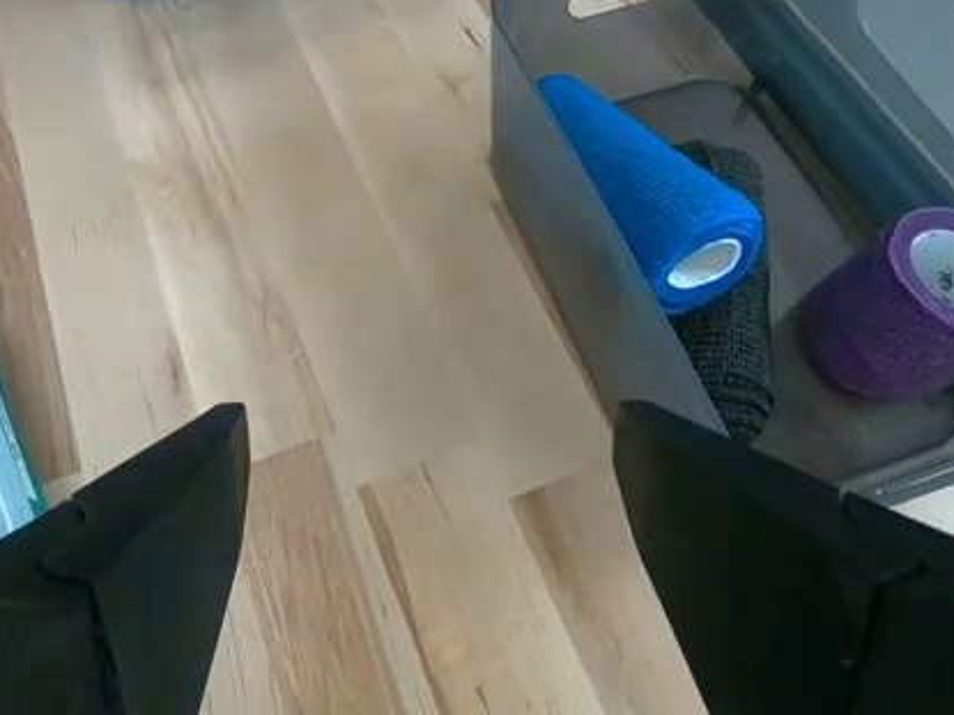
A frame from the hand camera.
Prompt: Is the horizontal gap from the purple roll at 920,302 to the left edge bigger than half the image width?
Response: yes

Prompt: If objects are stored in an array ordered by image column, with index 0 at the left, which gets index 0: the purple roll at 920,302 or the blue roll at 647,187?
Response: the blue roll

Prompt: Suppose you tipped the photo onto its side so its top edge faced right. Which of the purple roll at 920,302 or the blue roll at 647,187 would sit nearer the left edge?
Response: the purple roll

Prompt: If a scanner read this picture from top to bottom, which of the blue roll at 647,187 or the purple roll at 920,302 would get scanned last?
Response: the purple roll

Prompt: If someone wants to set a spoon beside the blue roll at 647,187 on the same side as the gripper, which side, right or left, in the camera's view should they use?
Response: left

